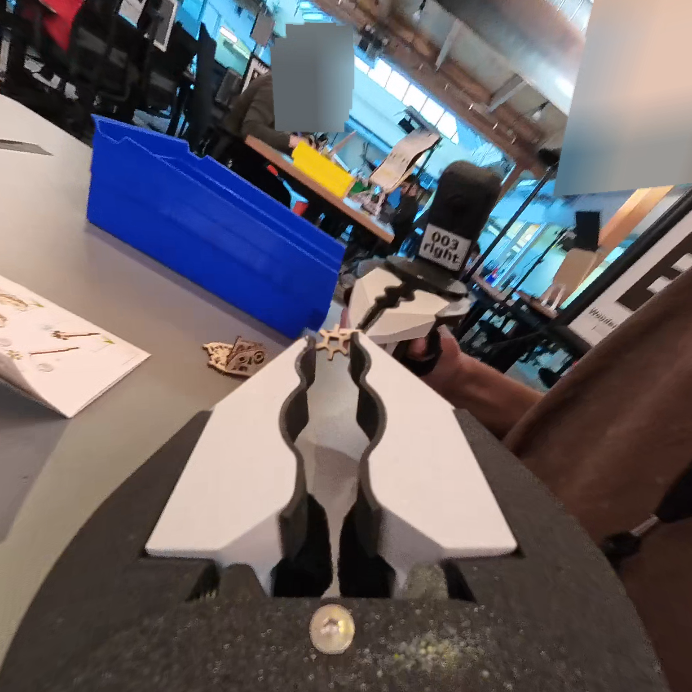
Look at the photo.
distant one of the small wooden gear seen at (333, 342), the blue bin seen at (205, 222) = blue bin
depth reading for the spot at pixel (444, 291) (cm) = 28
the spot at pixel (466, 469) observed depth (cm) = 8
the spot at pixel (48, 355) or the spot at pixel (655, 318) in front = spot at pixel (48, 355)
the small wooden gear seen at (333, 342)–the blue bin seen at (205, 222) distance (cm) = 31
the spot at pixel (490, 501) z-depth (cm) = 7
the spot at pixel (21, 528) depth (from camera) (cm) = 14
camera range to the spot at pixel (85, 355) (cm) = 24
